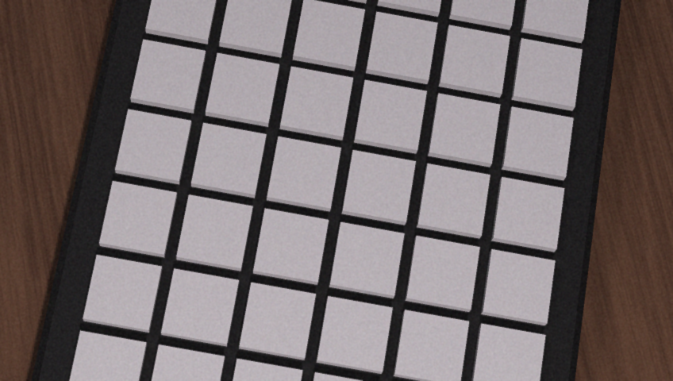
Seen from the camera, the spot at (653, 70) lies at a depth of 430 mm.
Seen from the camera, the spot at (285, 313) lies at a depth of 387 mm.
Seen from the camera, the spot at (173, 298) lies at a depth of 386 mm.
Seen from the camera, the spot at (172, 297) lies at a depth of 386 mm.
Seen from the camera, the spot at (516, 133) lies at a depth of 404 mm.
